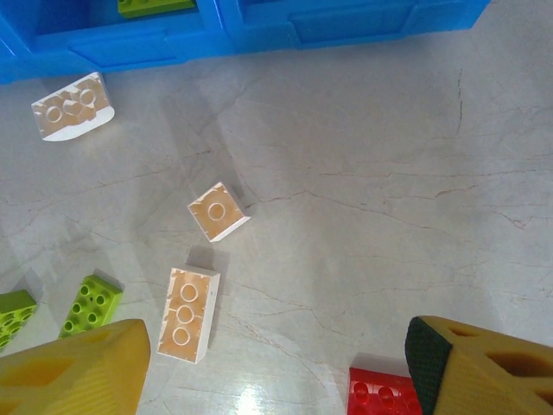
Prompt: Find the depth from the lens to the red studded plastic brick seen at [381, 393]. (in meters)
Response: It's 0.220 m away.

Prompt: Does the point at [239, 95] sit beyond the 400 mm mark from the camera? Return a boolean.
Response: false

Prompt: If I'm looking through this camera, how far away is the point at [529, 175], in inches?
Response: 8.9 in or so.

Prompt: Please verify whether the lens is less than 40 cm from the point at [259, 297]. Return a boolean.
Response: true

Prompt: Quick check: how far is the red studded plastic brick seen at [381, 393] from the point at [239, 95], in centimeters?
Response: Approximately 23.5 cm.

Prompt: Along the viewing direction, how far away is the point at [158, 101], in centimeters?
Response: 27.8 cm from the camera.

